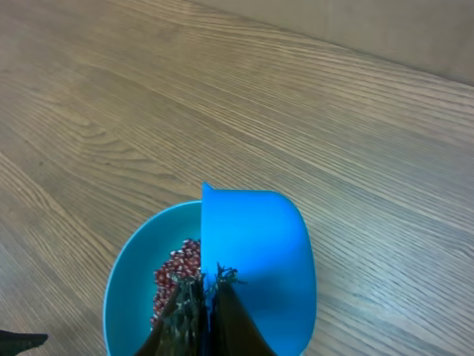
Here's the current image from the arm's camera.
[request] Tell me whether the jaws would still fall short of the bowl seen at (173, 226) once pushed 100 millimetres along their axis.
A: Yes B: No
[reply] A: Yes
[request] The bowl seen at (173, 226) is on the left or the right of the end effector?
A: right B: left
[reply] B: left
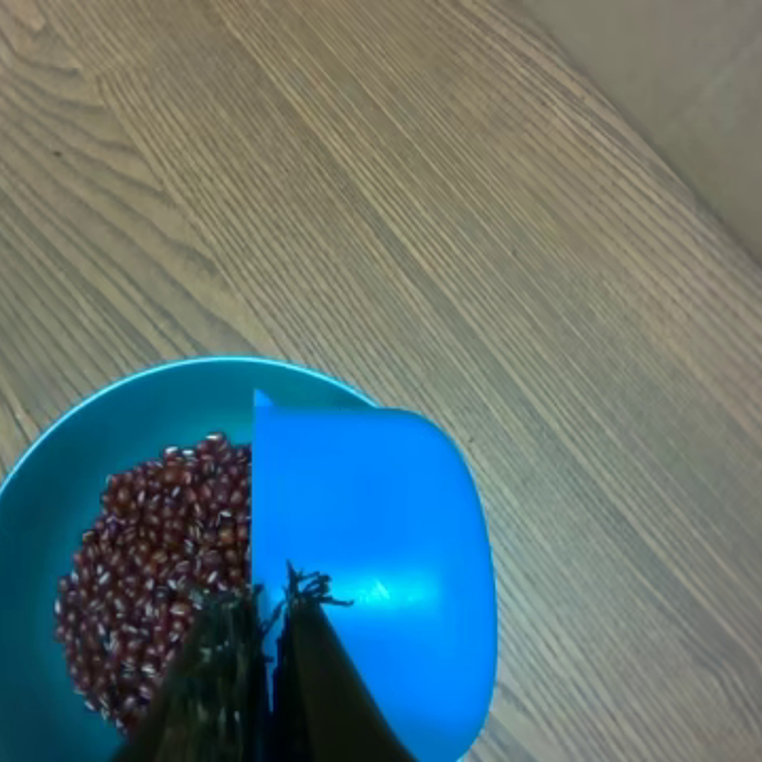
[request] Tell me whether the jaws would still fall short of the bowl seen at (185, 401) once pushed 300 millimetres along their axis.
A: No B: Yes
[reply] A: No
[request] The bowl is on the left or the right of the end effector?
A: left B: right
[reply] A: left
